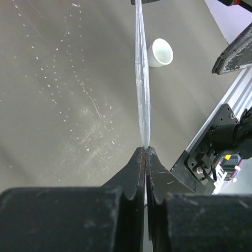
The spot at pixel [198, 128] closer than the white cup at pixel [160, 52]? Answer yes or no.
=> No.
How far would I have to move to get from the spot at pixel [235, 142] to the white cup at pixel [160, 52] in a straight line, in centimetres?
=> 20.9
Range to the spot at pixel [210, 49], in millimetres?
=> 480
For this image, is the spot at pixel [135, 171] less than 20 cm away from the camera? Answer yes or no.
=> Yes.
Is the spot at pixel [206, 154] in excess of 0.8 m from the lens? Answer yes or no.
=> No.
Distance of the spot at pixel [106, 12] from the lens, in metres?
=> 0.346
